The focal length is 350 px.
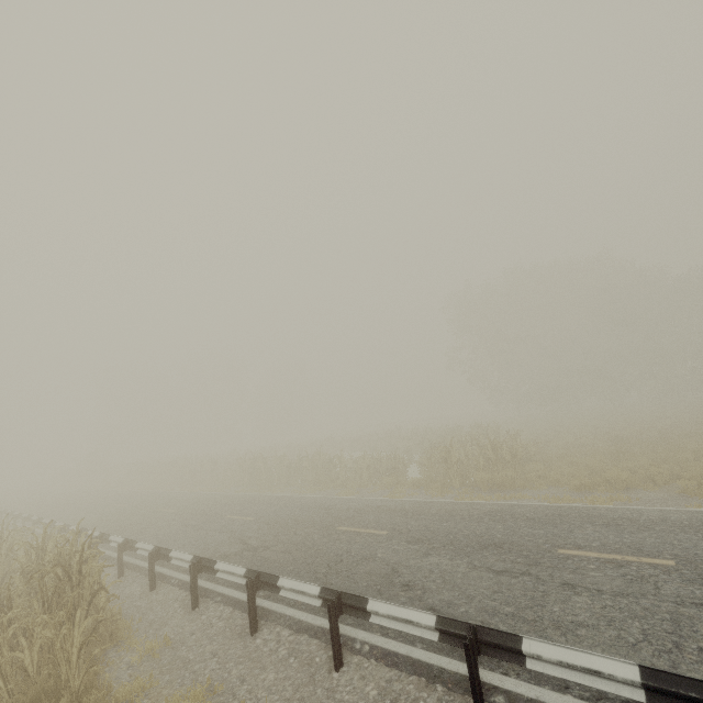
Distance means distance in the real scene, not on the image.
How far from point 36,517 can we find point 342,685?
19.1 meters

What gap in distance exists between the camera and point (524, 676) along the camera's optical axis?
4219 mm

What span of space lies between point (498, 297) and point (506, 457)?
93.9 ft

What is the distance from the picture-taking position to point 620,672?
10.7 ft

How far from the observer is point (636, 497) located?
1030cm

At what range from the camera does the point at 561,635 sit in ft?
15.5

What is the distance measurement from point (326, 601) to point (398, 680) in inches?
56.1

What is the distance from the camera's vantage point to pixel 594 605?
520cm

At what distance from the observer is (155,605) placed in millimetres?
7793

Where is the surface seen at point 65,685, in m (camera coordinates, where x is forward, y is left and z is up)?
(4.88, 3.97, -4.65)

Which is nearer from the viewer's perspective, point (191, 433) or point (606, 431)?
point (606, 431)

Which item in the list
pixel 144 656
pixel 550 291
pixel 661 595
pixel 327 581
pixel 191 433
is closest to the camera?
pixel 661 595

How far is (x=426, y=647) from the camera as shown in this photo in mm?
4957

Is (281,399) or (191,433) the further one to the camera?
(281,399)

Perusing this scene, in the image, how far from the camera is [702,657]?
4.04 metres

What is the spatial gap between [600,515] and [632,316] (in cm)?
3367

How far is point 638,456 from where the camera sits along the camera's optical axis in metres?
14.1

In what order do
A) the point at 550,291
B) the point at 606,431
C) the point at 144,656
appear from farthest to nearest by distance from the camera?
1. the point at 550,291
2. the point at 606,431
3. the point at 144,656

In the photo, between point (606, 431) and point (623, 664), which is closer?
point (623, 664)
